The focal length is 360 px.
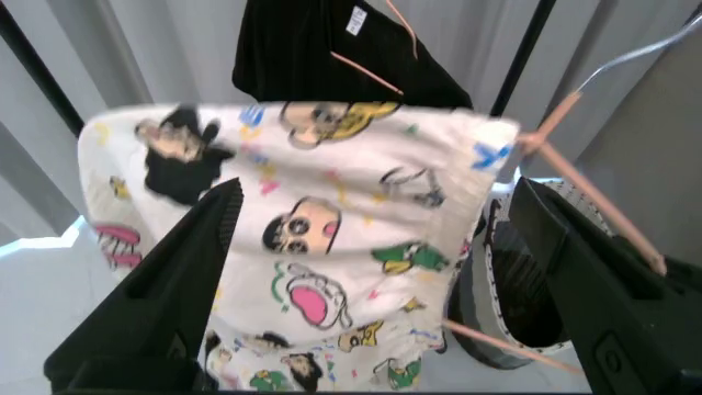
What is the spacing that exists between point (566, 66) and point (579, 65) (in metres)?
0.06

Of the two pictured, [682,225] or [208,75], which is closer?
[208,75]

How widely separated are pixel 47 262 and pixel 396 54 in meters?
1.41

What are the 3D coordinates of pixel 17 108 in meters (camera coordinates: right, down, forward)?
(-0.875, -0.246, 0.923)

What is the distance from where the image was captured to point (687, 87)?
3.872 ft

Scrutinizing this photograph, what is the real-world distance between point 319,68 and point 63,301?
1.20 m

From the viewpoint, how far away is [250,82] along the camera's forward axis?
26.50 inches

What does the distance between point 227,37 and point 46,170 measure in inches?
29.91

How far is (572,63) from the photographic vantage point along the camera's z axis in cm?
104.6

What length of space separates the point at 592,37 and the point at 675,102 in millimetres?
519

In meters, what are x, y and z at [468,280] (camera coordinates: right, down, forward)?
(0.328, 0.218, 0.973)

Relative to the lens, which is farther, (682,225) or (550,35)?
(682,225)

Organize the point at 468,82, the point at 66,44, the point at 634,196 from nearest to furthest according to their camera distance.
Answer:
the point at 66,44, the point at 468,82, the point at 634,196

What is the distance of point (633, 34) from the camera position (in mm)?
1004

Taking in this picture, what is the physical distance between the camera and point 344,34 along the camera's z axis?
18.54 inches

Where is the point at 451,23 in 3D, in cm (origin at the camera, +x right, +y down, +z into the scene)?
(26.7, -46.4, 92.0)

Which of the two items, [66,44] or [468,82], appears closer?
[66,44]

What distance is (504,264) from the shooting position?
1236mm

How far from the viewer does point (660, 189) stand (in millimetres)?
1301

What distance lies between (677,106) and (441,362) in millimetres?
1193

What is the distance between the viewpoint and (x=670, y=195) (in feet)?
4.18

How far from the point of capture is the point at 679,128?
1218mm

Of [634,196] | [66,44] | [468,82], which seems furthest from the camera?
[634,196]
